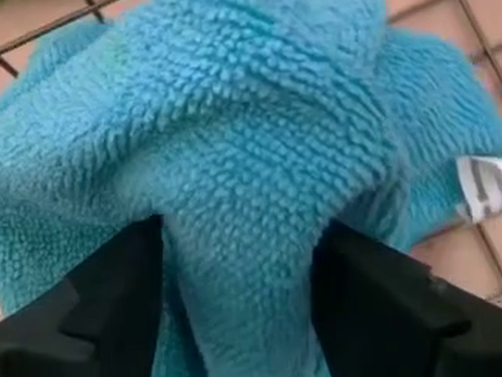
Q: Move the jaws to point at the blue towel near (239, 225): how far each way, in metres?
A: 0.001 right / 0.012 up
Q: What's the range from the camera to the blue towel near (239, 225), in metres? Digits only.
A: 0.090
